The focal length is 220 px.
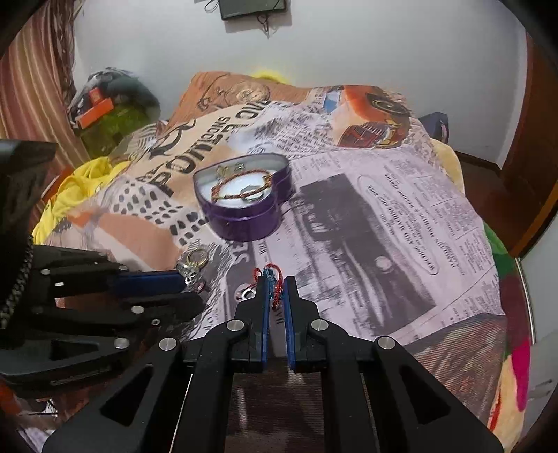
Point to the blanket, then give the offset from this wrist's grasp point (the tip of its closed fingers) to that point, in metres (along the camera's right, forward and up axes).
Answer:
[401, 216], offset (0.117, 0.042, 0.049)

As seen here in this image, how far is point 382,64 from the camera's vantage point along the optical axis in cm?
90.4

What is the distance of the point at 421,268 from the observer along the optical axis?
0.438ft

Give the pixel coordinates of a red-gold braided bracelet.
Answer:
(241, 188)

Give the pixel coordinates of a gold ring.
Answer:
[197, 258]

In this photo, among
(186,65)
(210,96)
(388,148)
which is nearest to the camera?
(388,148)

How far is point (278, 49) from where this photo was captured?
3.218 ft

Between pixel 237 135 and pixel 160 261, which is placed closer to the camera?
pixel 160 261

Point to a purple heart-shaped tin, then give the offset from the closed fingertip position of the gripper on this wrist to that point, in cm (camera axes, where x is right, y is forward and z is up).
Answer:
[244,223], offset (-2.3, 3.8, 4.2)

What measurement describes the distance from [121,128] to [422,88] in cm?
212.4

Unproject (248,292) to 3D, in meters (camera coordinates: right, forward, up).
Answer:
(-0.017, 0.143, -0.042)

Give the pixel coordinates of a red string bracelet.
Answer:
(274, 284)

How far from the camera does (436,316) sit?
10.3 cm

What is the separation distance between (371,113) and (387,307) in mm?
540

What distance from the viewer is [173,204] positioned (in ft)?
0.728

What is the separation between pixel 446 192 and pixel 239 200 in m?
0.238

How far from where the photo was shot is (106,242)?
5.99 inches

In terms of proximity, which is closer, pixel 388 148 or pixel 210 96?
pixel 388 148

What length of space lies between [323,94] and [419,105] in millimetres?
1009

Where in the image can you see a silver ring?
(190, 274)

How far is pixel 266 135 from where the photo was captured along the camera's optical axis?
30.1 centimetres

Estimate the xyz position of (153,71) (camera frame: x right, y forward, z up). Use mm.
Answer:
(-898, 1114, 1206)

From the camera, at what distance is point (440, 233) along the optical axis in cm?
15.5
